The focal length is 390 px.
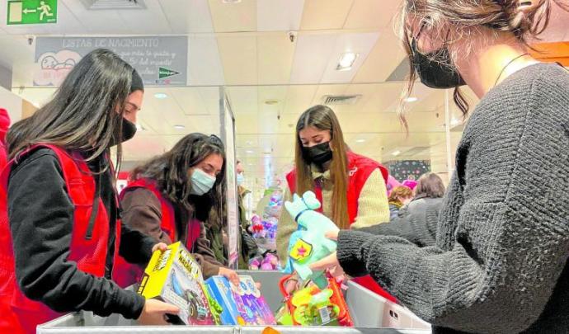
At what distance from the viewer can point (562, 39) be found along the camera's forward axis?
262 cm

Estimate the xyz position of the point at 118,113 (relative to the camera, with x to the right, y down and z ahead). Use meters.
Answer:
(-0.48, -0.15, 1.13)

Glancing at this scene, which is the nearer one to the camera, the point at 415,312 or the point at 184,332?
the point at 415,312

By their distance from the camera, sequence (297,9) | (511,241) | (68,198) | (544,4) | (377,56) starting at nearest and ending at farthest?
(511,241) → (544,4) → (68,198) → (297,9) → (377,56)

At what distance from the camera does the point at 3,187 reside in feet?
3.01

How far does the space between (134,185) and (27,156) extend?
2.31 feet

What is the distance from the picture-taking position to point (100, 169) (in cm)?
105

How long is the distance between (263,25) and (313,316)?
3.50m

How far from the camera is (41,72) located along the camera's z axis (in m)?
3.84

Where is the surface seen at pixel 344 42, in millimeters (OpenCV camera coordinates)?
(675, -1406, 4422)

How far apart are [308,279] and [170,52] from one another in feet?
11.6

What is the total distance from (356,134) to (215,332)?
7683mm

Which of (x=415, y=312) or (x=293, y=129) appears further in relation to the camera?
(x=293, y=129)

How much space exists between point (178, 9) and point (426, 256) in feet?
12.4

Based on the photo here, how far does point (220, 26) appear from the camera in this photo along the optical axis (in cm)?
405

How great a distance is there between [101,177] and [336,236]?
0.65 metres

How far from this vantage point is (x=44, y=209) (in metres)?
0.84

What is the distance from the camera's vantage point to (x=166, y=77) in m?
3.96

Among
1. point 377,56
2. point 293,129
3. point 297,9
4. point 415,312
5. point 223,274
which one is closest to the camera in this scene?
point 415,312

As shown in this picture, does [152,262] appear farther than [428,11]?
Yes

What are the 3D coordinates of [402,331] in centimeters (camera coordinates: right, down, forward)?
(22, 30, 72)

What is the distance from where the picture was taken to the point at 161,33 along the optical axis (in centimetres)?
420

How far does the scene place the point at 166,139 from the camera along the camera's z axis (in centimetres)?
777
